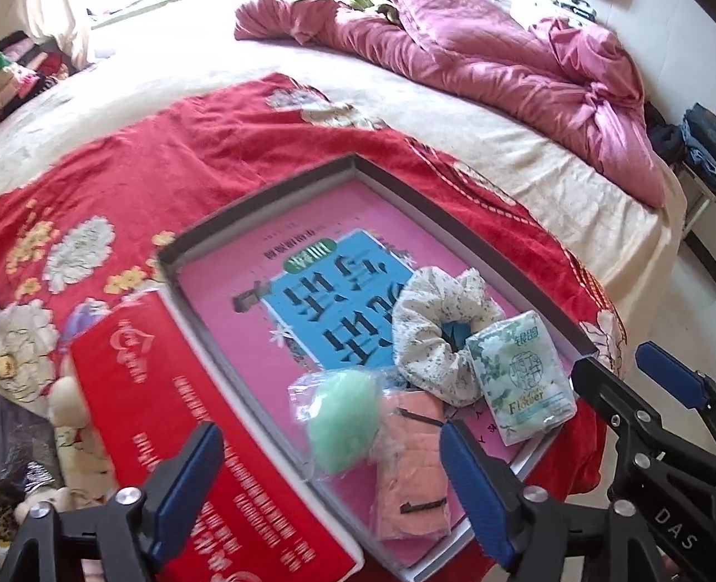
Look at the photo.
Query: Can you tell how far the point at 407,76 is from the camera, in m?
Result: 0.628 m
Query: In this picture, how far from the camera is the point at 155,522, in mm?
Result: 55 mm
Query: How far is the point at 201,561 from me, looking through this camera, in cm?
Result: 9.2 cm
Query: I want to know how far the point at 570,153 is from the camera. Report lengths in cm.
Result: 50.8 cm
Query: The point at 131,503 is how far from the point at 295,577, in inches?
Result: 3.0 in
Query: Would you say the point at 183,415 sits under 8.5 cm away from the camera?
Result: no
